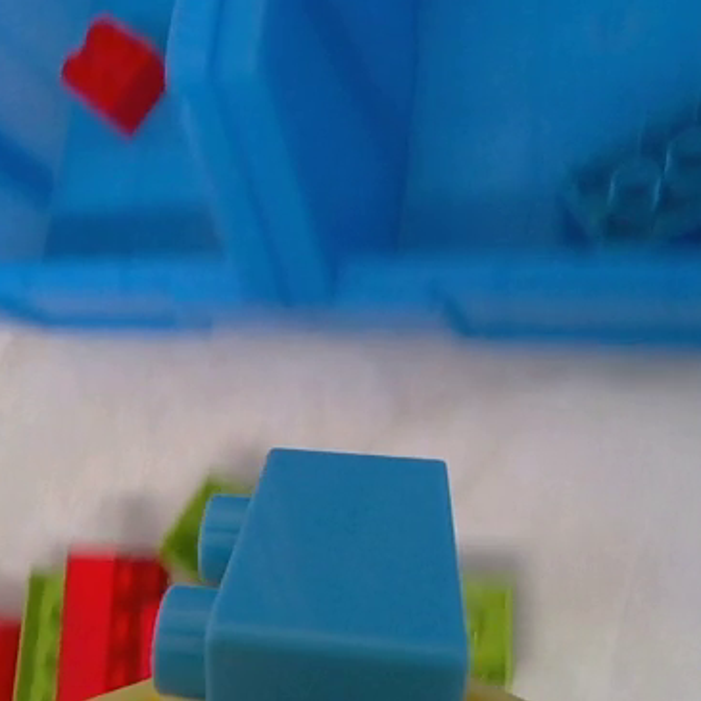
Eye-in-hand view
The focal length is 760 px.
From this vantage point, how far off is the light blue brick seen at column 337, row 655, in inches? Roughly 2 in
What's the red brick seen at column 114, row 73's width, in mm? Roughly 36 mm
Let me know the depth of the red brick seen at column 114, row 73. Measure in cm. Roughly 29 cm
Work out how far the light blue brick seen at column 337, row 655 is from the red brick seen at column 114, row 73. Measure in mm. Roughly 293 mm
